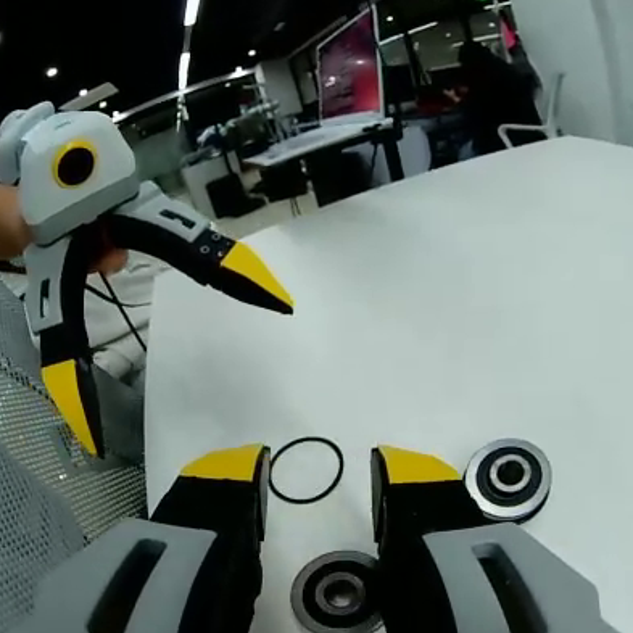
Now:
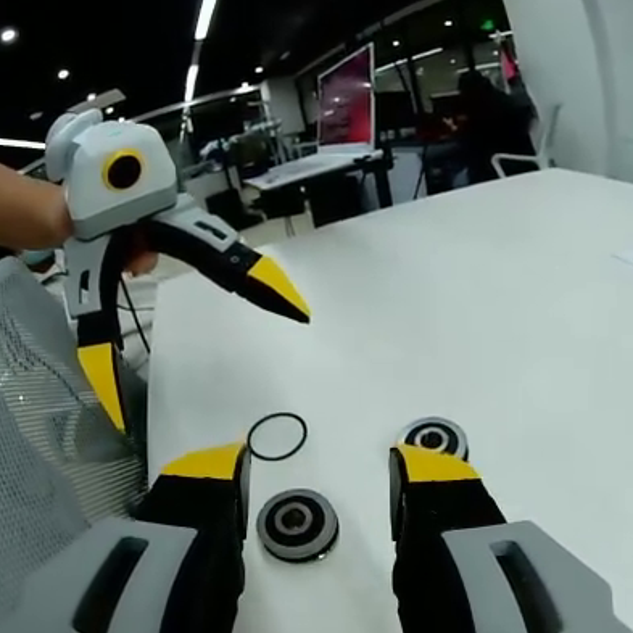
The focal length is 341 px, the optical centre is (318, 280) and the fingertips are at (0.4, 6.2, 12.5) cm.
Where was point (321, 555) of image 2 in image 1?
[375, 628]
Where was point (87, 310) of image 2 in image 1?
[49, 324]
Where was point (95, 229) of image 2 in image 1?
[54, 232]
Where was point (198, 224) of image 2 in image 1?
[165, 214]
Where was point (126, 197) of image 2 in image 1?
[82, 193]
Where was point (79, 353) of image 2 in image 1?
[43, 373]
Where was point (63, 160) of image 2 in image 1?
[14, 159]
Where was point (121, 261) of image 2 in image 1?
[86, 264]
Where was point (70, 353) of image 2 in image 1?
[38, 372]
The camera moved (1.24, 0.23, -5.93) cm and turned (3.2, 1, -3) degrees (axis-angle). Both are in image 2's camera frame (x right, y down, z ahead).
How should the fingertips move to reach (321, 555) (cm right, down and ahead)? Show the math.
Same point in image 1: (375, 628)
Lens distortion: too large to triangulate
Estimated depth ≈ 13.2 cm
Right of the camera ≈ 0.1 cm
Down from the camera ≈ 14.0 cm
Offset = (right, down, depth) - fingertips = (0.1, 14.0, 13.2) - (0.4, 6.2, 12.5) = (-0.3, 7.8, 0.7) cm
If I closed now, would that point be between the fingertips? no
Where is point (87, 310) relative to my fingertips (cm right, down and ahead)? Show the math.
Same point in image 1: (49, 324)
Lens distortion: too large to triangulate
Estimated depth ≈ 16.1 cm
Right of the camera ≈ -13.1 cm
Down from the camera ≈ 1.7 cm
Offset = (right, down, depth) - fingertips = (-13.1, 1.7, 16.1) - (0.4, 6.2, 12.5) = (-13.5, -4.5, 3.6) cm
If I closed now, would that point be between the fingertips? no
